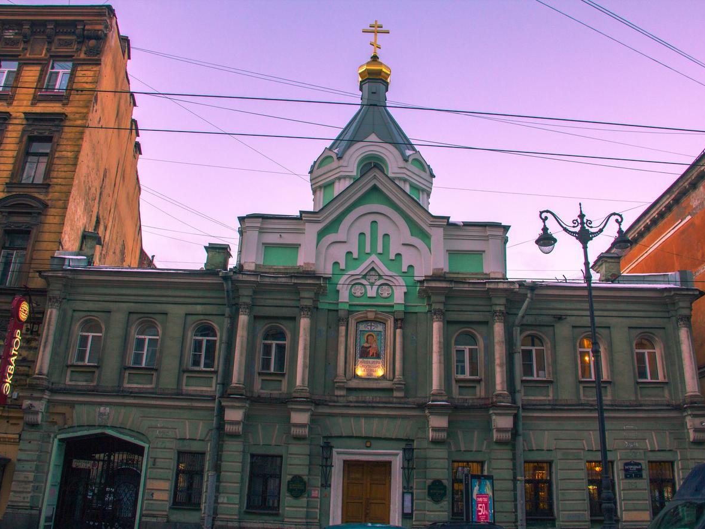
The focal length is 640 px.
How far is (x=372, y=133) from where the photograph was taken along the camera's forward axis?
26490 millimetres

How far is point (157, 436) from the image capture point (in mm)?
20548

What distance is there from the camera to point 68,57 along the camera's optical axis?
26.5 m

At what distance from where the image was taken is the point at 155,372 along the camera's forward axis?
2122 centimetres

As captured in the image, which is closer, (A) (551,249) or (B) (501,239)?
(A) (551,249)

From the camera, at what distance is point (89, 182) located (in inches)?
1032

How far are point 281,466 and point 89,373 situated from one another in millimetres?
7039

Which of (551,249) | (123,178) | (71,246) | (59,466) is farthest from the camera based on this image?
(123,178)

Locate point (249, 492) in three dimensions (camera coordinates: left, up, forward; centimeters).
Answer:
(319, -707, 2011)

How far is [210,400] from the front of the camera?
2074cm

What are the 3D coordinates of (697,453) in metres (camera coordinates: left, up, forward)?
(-10.94, -5.98, 20.27)

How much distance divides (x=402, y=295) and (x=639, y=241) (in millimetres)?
19739

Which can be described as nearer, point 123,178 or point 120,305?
point 120,305

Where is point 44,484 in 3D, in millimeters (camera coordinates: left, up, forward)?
(9504, -6769, 20043)

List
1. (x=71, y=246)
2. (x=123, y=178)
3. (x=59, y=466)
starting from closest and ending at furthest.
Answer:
(x=59, y=466) < (x=71, y=246) < (x=123, y=178)

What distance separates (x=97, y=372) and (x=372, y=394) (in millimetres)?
9062

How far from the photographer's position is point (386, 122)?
91.6ft

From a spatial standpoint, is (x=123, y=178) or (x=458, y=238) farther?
(x=123, y=178)

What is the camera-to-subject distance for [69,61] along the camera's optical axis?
2658 centimetres

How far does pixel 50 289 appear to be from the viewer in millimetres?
21820

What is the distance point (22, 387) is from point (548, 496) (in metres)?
17.4

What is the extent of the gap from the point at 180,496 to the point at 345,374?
20.8ft

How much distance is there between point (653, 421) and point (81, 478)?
18601mm
